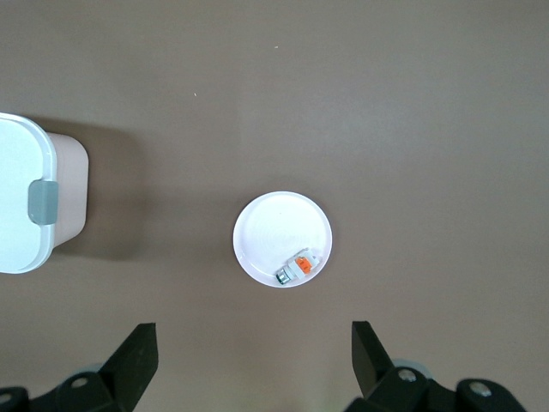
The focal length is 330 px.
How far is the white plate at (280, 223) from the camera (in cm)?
61.6
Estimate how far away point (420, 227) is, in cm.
62.7
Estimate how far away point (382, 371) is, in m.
0.113
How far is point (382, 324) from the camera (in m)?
0.658
